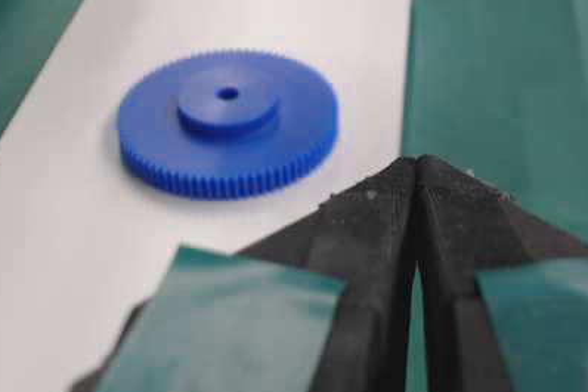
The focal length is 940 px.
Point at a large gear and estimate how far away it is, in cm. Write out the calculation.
Pixel: (231, 123)
Edges: (118, 124), (337, 124)
Apparent span = 337 − 118 = 219 px
Physical span ≈ 11.6 cm
Distance = focal length × physical span / apparent span = 940 × 11.6 / 219 = 49.8 cm
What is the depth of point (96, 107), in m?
0.53
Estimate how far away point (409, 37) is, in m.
0.60
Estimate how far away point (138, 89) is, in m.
0.53
